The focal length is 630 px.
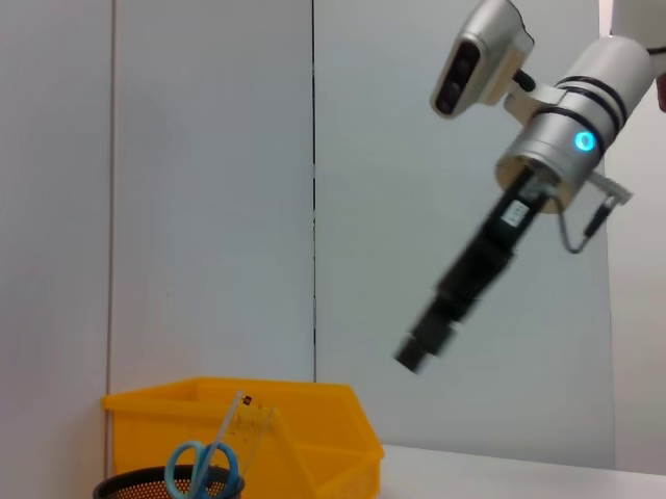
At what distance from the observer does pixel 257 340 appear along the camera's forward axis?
80.4 centimetres

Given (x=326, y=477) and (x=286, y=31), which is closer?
(x=326, y=477)

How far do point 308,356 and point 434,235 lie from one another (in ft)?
0.828

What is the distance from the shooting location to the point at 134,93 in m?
0.618

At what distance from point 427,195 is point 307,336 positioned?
26.5cm

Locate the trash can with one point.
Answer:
(302, 436)

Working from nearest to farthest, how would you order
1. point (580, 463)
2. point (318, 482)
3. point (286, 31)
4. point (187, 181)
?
point (318, 482) → point (187, 181) → point (580, 463) → point (286, 31)

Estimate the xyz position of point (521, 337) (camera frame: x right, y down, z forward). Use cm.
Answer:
(25.4, 11.1, 82.5)

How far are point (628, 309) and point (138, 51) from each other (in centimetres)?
156.9

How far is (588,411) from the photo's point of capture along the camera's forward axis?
0.792 m

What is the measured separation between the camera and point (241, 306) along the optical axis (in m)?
0.774

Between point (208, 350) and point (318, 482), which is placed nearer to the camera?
point (318, 482)

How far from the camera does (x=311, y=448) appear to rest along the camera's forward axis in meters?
0.617

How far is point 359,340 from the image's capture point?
35.92 inches

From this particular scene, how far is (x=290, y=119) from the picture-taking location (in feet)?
2.917

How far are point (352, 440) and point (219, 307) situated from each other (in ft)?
0.746

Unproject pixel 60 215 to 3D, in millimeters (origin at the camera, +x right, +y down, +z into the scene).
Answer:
(-222, -30, 535)

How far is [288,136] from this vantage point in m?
0.885
